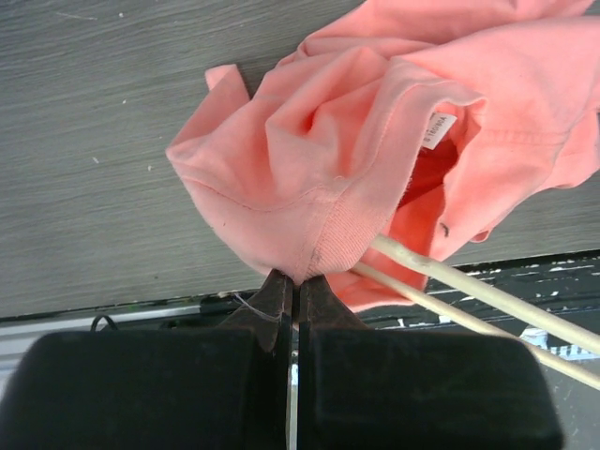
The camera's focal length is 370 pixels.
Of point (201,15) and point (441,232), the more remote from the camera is point (201,15).
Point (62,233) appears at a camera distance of 406 mm.
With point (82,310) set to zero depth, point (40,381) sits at -412 mm.
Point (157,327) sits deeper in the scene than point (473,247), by 65 mm.
